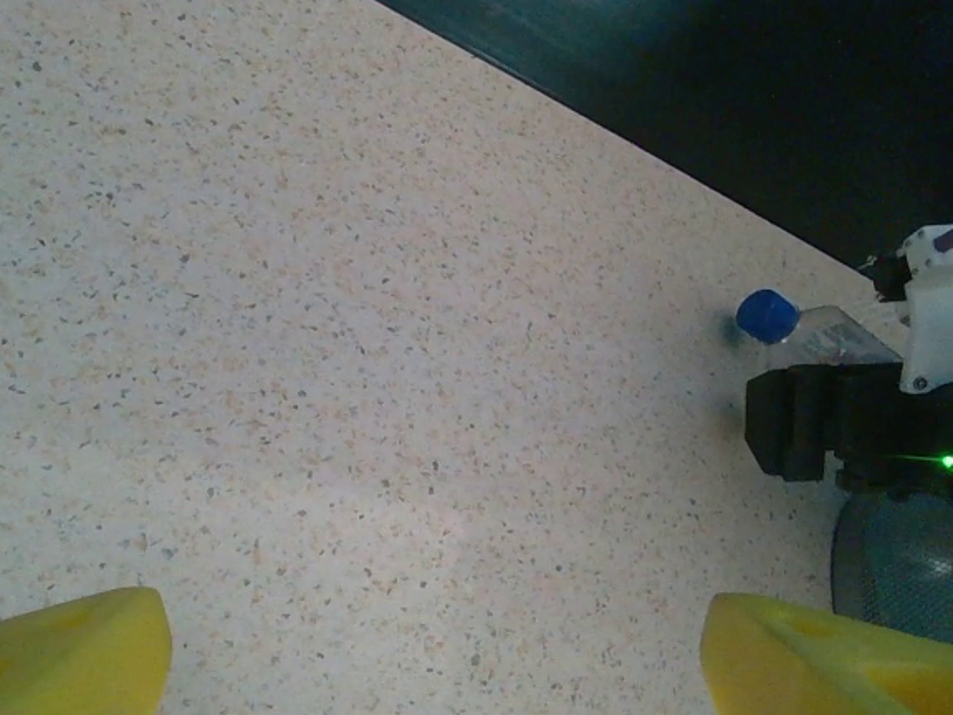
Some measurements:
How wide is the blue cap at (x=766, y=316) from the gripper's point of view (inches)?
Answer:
About 1.3 inches
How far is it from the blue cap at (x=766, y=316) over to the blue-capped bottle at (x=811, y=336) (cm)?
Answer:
About 3.2 centimeters
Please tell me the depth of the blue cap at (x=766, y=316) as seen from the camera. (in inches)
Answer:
About 16.1 inches
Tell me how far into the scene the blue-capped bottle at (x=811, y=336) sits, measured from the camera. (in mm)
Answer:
About 409 millimeters
